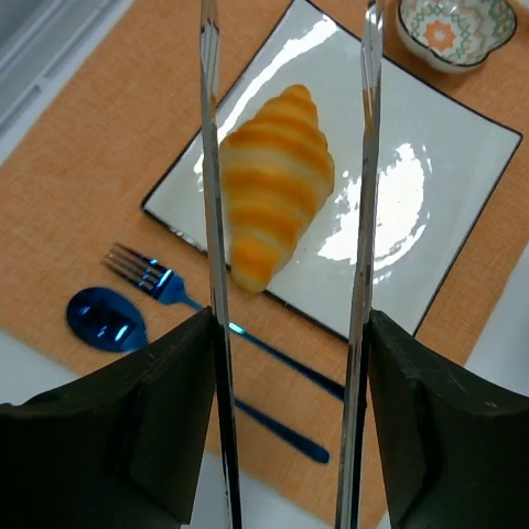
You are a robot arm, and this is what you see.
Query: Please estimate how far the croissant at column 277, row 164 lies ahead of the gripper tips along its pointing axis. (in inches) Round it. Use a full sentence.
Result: The approach depth from the fingertips to the croissant at column 277, row 164 is about 6 in.
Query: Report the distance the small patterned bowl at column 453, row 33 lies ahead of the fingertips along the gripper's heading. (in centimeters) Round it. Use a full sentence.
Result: Moving straight along its axis, the tool tip reaches the level of the small patterned bowl at column 453, row 33 after 31 cm.
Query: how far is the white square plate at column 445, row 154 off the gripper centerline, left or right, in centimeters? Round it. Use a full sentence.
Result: Seen from the wrist camera, the white square plate at column 445, row 154 is offset from the fingertips by 12 cm right.
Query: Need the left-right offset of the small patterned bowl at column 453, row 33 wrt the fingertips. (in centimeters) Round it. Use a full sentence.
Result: Measured left/right from the fingertips, the small patterned bowl at column 453, row 33 sits 13 cm right.
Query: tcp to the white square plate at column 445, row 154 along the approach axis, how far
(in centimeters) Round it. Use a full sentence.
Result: The white square plate at column 445, row 154 lies ahead of the gripper tips, along the gripper axis, by 21 cm.
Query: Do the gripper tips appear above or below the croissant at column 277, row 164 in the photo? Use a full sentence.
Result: The gripper tips appear below the croissant at column 277, row 164 in the photo.
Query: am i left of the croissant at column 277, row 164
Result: No.
